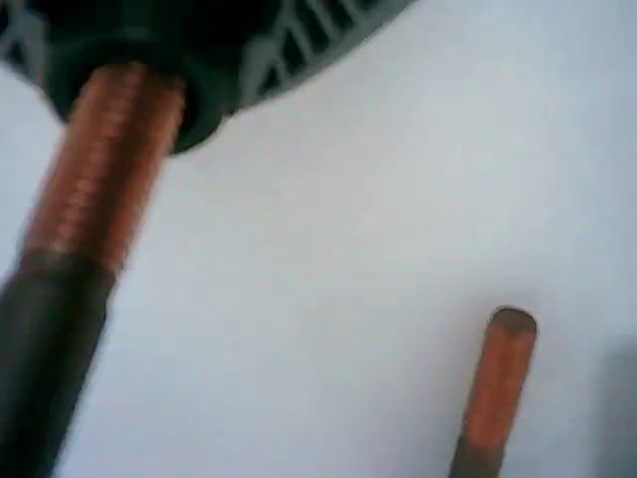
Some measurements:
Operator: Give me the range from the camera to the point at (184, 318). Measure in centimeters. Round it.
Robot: Approximately 20cm
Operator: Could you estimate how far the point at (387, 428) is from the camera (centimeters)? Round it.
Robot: Approximately 19cm
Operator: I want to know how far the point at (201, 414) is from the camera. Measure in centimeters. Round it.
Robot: Approximately 18cm
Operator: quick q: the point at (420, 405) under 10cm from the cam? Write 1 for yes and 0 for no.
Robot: 0
